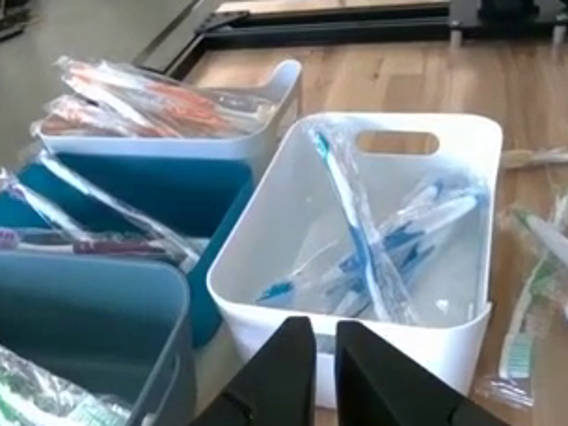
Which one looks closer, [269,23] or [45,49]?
[269,23]

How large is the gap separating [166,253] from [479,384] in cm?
21.6

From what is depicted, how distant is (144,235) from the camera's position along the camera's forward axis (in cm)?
41.7

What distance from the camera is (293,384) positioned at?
3.02 inches

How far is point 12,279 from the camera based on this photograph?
0.359 meters

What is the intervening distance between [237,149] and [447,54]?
36.2 centimetres

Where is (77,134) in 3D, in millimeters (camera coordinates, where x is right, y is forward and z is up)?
(-163, 474, 61)

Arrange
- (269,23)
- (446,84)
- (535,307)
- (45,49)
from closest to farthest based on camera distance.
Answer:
(535,307)
(446,84)
(269,23)
(45,49)

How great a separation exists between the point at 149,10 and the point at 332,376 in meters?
3.956

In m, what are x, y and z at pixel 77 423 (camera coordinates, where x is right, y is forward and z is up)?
(-0.093, 0.264, -0.095)

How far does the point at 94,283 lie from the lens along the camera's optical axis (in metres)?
0.341

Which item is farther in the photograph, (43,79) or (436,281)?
(43,79)

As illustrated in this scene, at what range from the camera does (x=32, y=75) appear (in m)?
3.308

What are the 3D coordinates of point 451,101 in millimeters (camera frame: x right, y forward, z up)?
(161, 592, 107)

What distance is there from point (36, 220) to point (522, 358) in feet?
1.099

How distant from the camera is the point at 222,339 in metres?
0.381

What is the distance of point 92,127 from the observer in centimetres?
48.3

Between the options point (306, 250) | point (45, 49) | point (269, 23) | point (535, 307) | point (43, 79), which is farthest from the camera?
point (45, 49)

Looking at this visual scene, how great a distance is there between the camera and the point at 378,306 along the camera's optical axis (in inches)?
13.19

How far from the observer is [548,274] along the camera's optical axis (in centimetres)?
37.1

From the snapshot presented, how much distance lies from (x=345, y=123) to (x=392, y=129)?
3.2 centimetres

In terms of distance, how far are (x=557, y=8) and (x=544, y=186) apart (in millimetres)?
315
